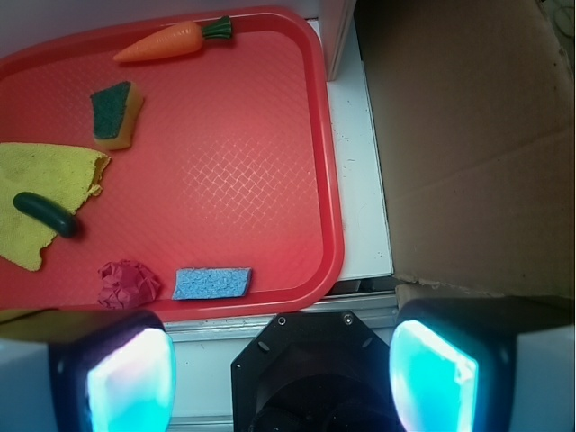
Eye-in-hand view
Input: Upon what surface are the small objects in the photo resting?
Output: The small objects are resting on a red tray.
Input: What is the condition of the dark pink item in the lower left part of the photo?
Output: Crumpled into a ball
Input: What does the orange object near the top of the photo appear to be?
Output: It appears to be a carrot with a green top.
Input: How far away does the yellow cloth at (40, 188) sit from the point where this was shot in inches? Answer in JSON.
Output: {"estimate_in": 12}
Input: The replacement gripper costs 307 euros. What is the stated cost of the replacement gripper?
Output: 307 euros
